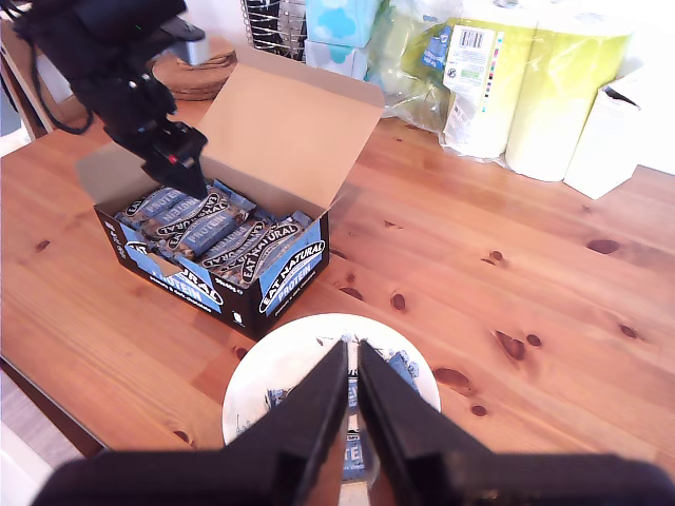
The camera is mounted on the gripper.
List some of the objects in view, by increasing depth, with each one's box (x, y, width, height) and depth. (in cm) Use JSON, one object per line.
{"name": "white plate", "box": [223, 314, 218, 130], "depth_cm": 48.5}
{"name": "blue protein bar", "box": [168, 192, 87, 68], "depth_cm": 55.9}
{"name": "open cardboard box", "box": [77, 47, 307, 291], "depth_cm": 59.2}
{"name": "paper towel roll pack", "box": [505, 14, 125, 167], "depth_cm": 59.9}
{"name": "white box", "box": [564, 73, 78, 126], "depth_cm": 64.6}
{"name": "light blue tissue box", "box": [306, 0, 75, 47], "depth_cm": 75.9}
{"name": "clear plastic bag", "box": [366, 0, 90, 133], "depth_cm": 78.6}
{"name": "light blue tissue box", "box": [305, 40, 63, 40], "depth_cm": 79.8}
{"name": "black wire basket", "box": [240, 0, 67, 61], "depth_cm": 91.0}

